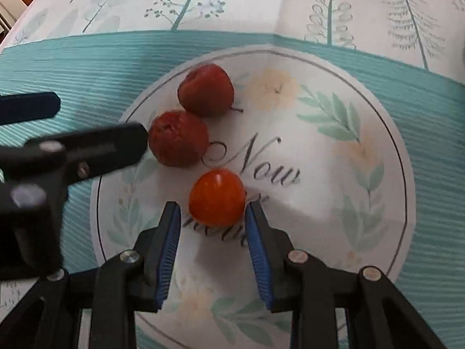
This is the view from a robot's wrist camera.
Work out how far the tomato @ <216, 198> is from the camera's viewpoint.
Approx. 12 cm.
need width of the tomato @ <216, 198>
Approx. 3 cm.
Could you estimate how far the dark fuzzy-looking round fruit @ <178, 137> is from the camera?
Approx. 13 cm.
